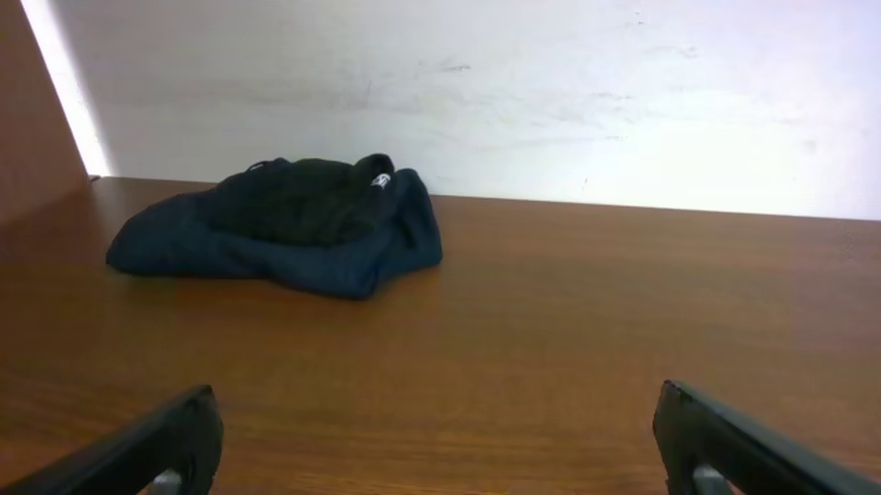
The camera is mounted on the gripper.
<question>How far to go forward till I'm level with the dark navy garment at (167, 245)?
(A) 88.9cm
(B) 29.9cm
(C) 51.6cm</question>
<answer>(B) 29.9cm</answer>
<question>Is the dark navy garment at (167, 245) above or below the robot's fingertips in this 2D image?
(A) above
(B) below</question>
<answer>(A) above</answer>
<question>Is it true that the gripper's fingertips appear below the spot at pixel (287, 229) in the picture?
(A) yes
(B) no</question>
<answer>(A) yes</answer>
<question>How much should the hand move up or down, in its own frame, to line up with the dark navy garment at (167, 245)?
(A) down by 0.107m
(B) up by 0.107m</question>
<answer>(A) down by 0.107m</answer>
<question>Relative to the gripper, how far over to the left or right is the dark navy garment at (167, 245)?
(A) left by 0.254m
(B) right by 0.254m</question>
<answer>(A) left by 0.254m</answer>
